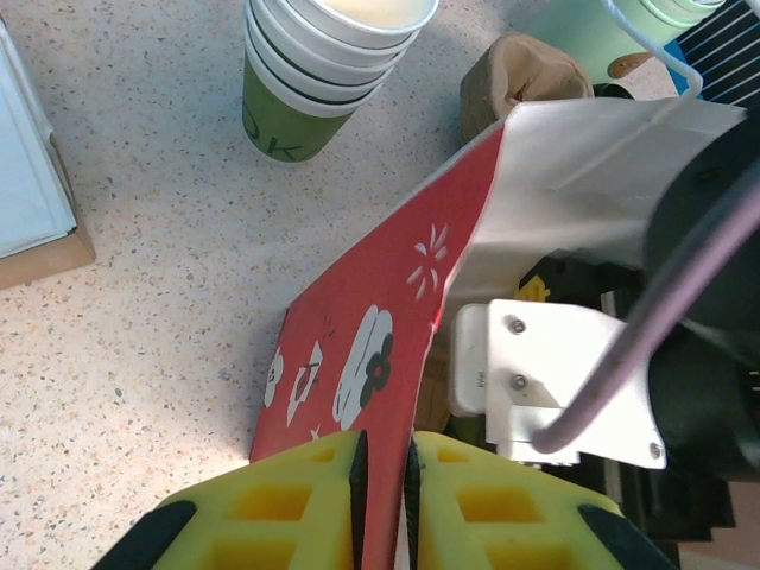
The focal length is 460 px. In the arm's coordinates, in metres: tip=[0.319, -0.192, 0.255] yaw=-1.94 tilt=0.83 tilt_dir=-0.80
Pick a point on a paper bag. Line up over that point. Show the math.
Paper bag: pixel (571, 175)
Going straight down, the gripper lands at: (384, 453)
Gap right in the image ≈ 0.060 m
Gap up in the image ≈ 0.077 m
Image right, in the arm's axes = (cos(yaw), sin(yaw)) = (cos(-1.94), sin(-1.94)) = (-0.361, -0.933)
Image up, in the arm's axes = (-sin(yaw), cos(yaw)) = (0.933, -0.361)
Move = gap right × image right + gap up × image up = 0.060 × (-0.361, -0.933) + 0.077 × (0.933, -0.361) = (0.050, -0.084) m
New position = tip + move = (0.319, -0.192) + (0.050, -0.084) = (0.369, -0.276) m
Length of the move = √(0.050² + (-0.084)²) = 0.098 m
Lined up before the move (within 0.02 m)? 0.098 ≥ 0.02, so no
